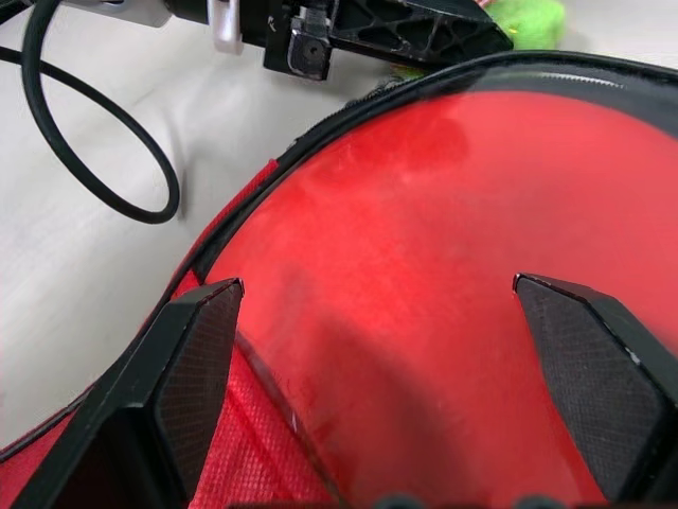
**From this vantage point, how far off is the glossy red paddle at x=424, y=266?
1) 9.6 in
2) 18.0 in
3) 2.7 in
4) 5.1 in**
4)

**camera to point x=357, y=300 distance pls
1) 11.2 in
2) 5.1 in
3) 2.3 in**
2)

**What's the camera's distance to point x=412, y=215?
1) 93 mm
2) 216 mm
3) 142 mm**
3)

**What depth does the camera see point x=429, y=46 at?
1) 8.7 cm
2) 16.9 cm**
2)

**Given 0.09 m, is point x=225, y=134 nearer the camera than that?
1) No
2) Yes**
1)

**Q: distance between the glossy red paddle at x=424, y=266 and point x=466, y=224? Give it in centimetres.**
2.0 cm

